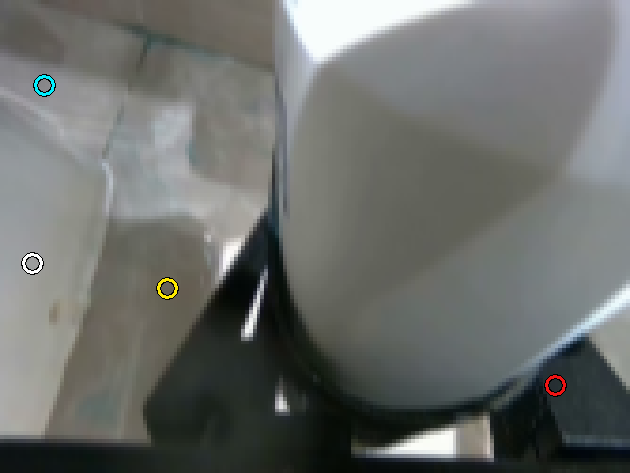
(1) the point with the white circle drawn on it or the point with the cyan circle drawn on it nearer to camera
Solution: point with the white circle drawn on it
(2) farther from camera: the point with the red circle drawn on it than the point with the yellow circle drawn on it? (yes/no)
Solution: no
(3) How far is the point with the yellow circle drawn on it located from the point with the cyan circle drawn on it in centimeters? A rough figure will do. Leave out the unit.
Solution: 21
